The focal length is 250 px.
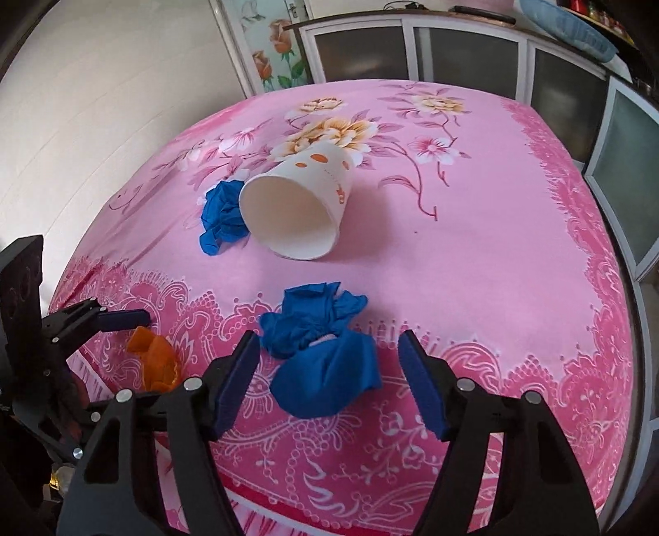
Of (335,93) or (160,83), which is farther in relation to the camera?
(160,83)

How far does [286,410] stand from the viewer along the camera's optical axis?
102mm

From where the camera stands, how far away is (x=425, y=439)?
10.6 centimetres

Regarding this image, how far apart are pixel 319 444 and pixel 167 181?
1.370ft

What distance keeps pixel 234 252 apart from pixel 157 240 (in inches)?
5.18

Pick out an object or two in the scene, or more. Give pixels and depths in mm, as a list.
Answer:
- wrapper [155, 359]: 135 mm
- cup [301, 210]: 161 mm

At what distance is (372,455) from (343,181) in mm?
176

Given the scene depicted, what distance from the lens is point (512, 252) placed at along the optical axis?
15.8cm

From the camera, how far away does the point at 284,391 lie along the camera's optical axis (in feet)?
0.345

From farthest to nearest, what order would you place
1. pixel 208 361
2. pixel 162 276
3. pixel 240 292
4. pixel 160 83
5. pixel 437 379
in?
pixel 160 83, pixel 162 276, pixel 240 292, pixel 208 361, pixel 437 379

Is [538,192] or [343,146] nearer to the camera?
[538,192]

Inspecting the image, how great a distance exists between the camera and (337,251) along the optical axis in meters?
0.190

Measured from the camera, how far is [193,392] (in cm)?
6.9

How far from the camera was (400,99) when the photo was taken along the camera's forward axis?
13.45 inches

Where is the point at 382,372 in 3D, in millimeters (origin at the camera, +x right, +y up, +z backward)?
(30, -60, -134)

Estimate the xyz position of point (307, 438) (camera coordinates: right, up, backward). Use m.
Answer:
(-0.012, -0.095, -0.118)

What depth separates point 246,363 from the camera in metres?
0.096

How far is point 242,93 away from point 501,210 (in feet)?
6.644
